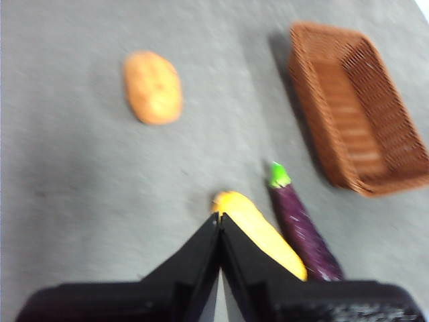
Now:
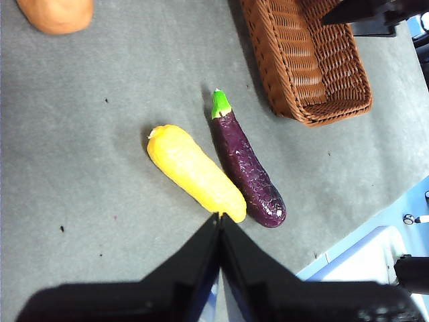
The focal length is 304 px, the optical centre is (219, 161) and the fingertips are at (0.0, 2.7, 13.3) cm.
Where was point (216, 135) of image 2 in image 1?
[276, 203]
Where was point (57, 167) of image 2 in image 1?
[143, 224]
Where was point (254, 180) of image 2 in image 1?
[312, 246]
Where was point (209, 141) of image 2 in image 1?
[269, 209]
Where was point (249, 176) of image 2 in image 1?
[307, 242]
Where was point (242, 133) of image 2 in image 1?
[300, 202]
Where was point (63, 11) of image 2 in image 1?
[161, 108]
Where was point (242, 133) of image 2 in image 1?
[301, 203]
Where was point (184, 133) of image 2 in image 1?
[246, 199]
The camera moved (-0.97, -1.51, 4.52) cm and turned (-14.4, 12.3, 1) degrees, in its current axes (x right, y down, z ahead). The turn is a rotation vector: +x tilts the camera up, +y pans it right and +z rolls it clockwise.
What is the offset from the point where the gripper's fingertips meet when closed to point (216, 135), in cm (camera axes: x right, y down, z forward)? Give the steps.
In image 1: (276, 203)
Lens distortion: small, but the point shifts too little to triangulate reliably
Depth ≈ 34.7 cm
Right of the camera = (x − centre x) × depth / focal length = (216 − 219) × 34.7 / 304 = -0.3 cm
Down from the camera = (y − centre y) × depth / focal length = (135 − 161) × 34.7 / 304 = -3.0 cm
Offset = (right, down, depth) − fingertips = (-0.3, -3.0, 34.7) − (0.0, 2.7, 13.3) = (-0.3, -5.7, 21.4) cm
Between the fingers? no
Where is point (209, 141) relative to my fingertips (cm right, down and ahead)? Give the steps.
In image 1: (269, 209)
Lens distortion: small, but the point shifts too little to triangulate reliably
Depth ≈ 35.5 cm
Right of the camera = (x − centre x) × depth / focal length = (209 − 219) × 35.5 / 304 = -1.2 cm
Down from the camera = (y − centre y) × depth / focal length = (141 − 161) × 35.5 / 304 = -2.3 cm
Offset = (right, down, depth) − fingertips = (-1.2, -2.3, 35.5) − (0.0, 2.7, 13.3) = (-1.2, -5.0, 22.2) cm
Between the fingers? no
